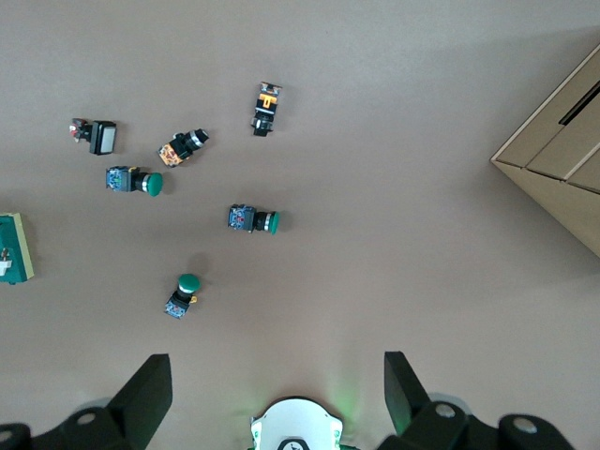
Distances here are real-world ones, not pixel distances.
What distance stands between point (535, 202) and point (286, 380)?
558mm

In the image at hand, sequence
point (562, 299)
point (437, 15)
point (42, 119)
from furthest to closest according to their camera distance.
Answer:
point (562, 299)
point (42, 119)
point (437, 15)

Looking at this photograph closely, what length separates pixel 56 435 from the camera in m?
0.101

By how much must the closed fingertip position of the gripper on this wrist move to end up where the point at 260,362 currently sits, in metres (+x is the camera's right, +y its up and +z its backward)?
(-0.072, -0.207, -0.546)

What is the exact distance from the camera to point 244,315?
675 mm

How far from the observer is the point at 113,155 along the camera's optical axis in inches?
22.87

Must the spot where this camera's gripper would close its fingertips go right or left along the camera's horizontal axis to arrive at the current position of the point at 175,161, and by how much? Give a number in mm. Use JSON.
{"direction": "left", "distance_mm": 184}

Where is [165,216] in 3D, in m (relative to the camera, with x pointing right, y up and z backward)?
(-0.232, 0.018, -0.613)

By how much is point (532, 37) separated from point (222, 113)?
1.526ft

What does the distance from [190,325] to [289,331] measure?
0.187 m

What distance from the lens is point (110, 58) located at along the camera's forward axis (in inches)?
21.02

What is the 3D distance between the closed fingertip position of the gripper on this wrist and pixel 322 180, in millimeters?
448

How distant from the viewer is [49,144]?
57.7cm

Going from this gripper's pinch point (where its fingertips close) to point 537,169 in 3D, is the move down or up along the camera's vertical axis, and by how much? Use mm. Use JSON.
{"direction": "up", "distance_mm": 133}

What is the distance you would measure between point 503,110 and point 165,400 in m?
0.596

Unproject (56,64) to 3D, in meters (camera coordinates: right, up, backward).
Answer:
(-0.367, 0.243, -0.538)

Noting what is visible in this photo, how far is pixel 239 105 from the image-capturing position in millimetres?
552

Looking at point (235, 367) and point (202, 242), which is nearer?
point (202, 242)

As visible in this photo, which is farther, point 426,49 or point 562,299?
point 562,299

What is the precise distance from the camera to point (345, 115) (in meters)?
0.555

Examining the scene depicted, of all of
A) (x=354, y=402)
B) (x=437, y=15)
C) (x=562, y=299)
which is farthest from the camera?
(x=354, y=402)

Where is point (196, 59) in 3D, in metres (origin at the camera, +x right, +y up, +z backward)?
(-0.156, 0.247, -0.532)

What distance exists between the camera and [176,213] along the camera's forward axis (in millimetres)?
611

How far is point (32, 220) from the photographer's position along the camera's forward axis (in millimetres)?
620

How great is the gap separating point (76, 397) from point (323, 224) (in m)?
0.638

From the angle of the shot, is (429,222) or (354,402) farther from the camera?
(354,402)

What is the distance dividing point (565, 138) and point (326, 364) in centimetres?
53.9
